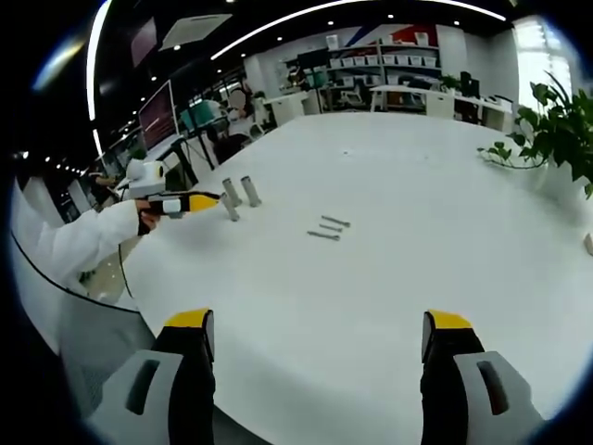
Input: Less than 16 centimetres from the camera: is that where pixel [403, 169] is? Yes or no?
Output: no
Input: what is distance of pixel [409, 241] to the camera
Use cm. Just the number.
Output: 25.2
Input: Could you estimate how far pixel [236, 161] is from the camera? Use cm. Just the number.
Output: 66.4
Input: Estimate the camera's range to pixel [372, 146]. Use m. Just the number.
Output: 0.515
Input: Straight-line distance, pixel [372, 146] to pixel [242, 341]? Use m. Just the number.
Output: 0.553
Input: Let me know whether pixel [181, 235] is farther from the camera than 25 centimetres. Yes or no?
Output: yes
